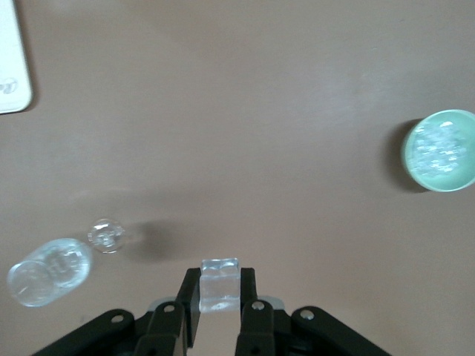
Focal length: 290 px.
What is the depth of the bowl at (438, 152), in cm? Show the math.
Actual size ≈ 13.4 cm
Edge pixels: (438, 112), (438, 191)
Size in the image = 191 - 112 = 79 px
Distance = focal length × actual size / size in the image = 290 × 13.4 / 79 = 49.2 cm
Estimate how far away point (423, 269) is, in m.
0.548
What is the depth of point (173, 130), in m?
0.526
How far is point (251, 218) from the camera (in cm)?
54.3
